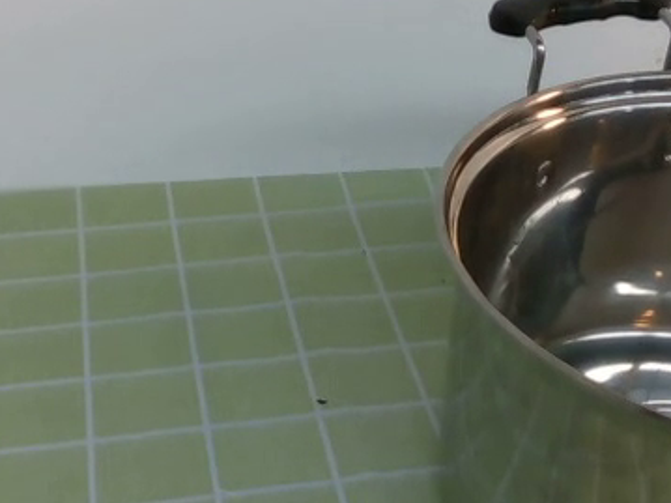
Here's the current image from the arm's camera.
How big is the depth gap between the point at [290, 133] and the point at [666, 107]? 6.6 inches
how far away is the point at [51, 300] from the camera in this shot 22.0 inches
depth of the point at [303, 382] 20.1 inches
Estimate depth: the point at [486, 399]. 14.7 inches
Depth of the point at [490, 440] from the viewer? 14.9 inches
